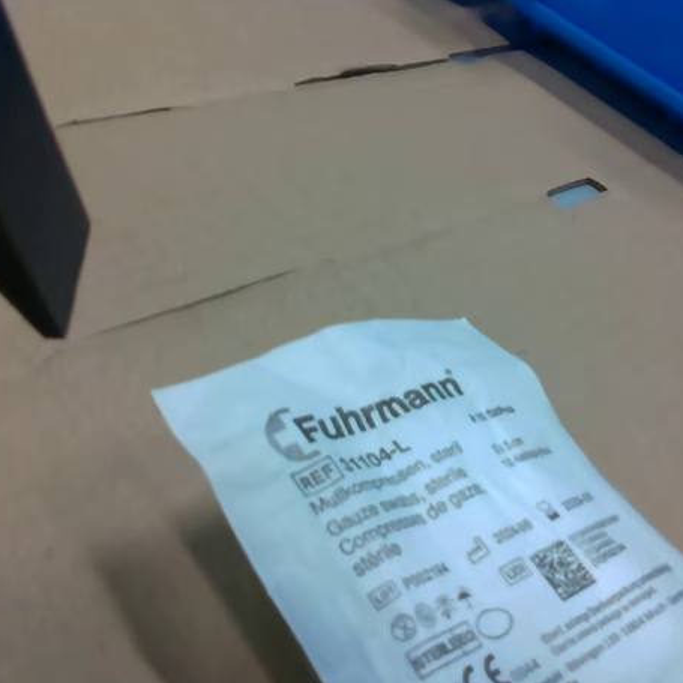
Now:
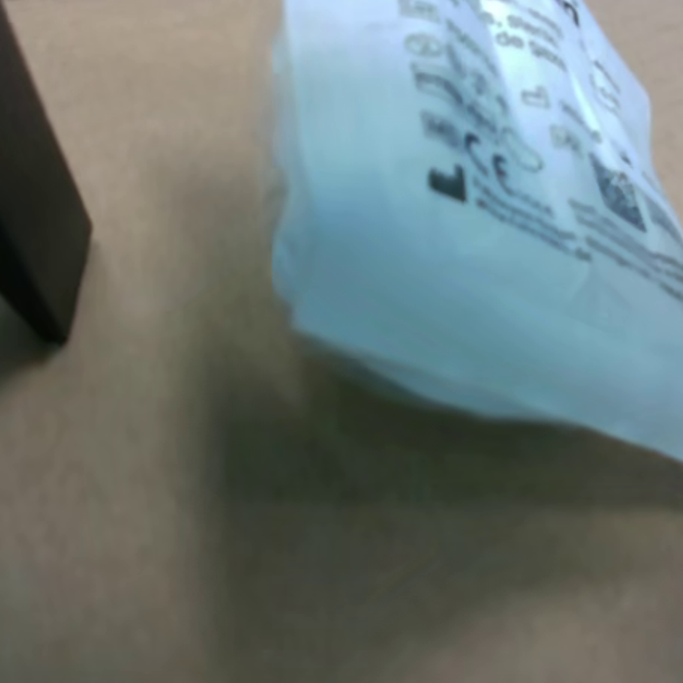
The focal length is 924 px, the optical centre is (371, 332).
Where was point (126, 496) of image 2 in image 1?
out of view
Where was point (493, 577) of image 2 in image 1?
out of view
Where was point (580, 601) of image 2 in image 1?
out of view
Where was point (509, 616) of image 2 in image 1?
out of view
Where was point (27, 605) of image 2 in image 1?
out of view
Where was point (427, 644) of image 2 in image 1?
out of view
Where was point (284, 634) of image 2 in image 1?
out of view
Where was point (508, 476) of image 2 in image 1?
out of view
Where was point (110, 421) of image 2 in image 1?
out of view
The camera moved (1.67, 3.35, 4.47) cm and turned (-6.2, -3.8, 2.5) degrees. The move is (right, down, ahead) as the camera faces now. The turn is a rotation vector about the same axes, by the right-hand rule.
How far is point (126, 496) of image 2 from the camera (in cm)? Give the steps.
Same point in image 1: out of view, so can't triangulate
Depth by eye ≈ 10.0 cm
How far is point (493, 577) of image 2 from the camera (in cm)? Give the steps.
Same point in image 1: out of view, so can't triangulate
Depth by eye ≈ 10.3 cm
